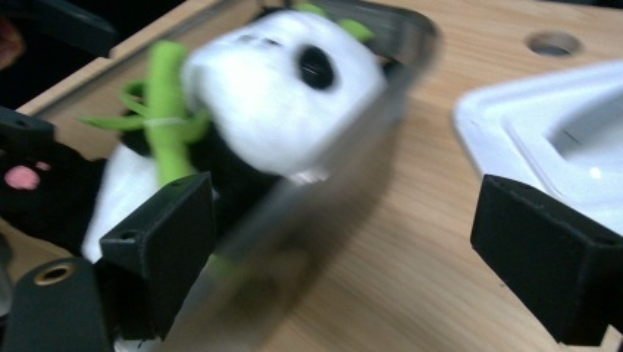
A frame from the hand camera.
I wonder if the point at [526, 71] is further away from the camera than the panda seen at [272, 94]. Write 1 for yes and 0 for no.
1
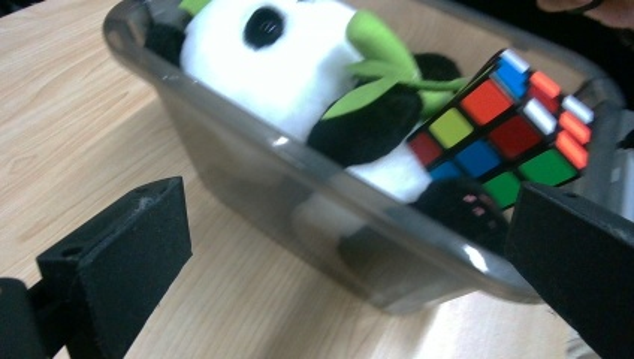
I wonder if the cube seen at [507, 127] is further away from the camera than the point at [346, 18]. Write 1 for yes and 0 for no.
0
